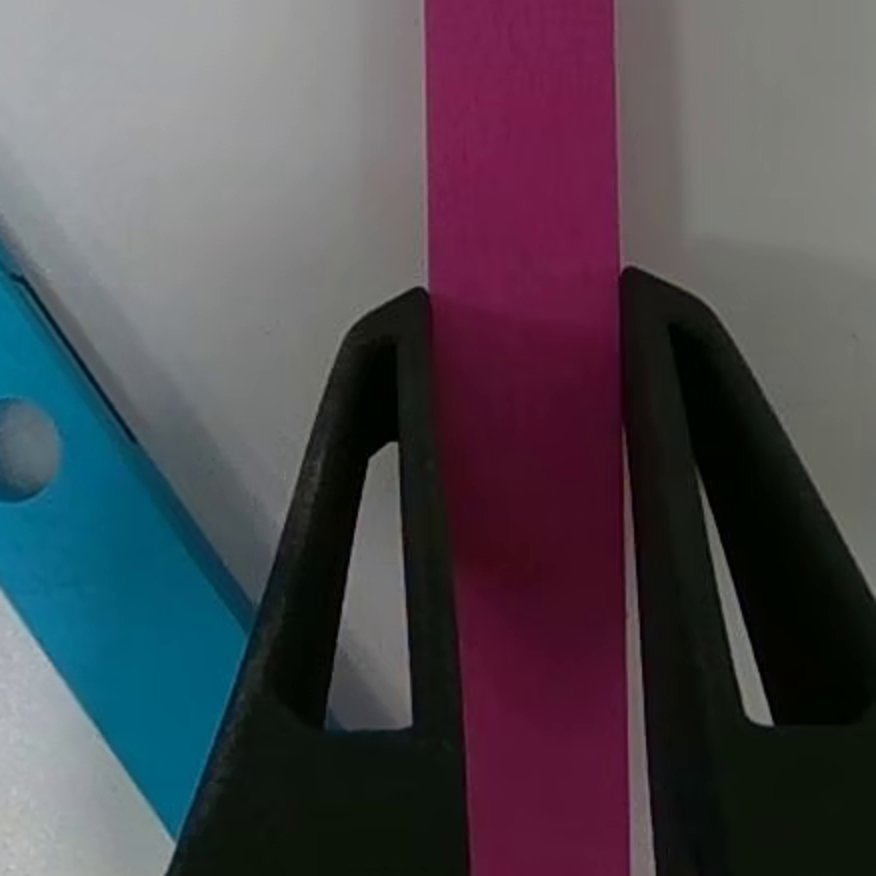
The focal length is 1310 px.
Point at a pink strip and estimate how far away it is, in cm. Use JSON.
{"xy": [521, 47], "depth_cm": 12.2}
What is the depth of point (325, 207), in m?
0.131
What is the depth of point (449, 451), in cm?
12.1
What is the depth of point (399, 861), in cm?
7.5
